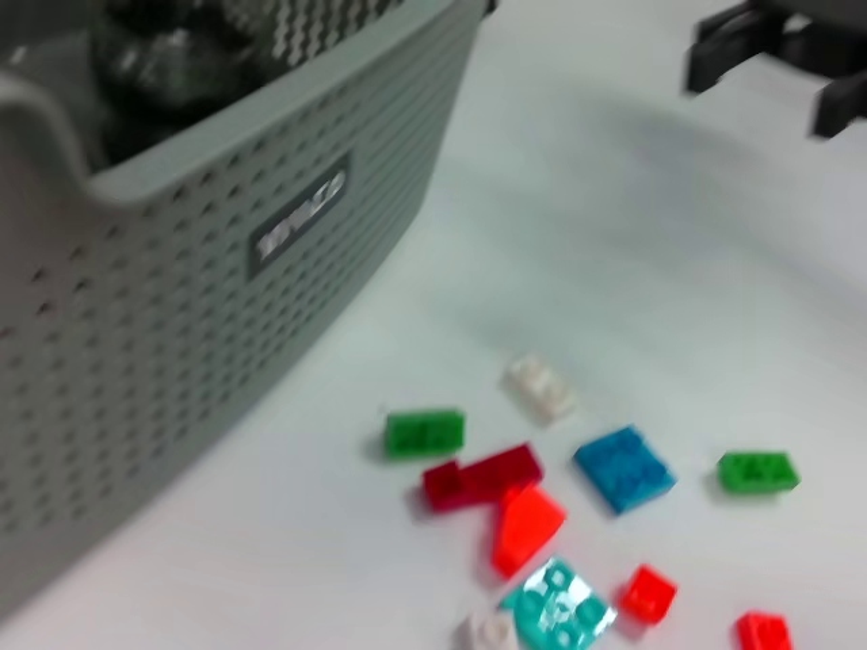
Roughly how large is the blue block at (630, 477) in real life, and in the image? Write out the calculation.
Physical size ≈ 3.2 cm
Edges: (599, 437), (648, 500)
Size in the image = √((648 - 599)² + (500 - 437)²) = 80 px
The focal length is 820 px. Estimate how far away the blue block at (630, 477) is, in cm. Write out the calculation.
Depth = focal length × physical size / size in the image = 820 × 3.2 / 80 = 32.8 cm
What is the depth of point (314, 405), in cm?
34.4
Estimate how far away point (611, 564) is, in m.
0.327
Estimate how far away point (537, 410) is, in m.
0.368
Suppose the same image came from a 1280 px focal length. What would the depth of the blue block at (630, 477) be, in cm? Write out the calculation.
Depth = focal length × physical size / size in the image = 1280 × 3.2 / 80 = 51.2 cm
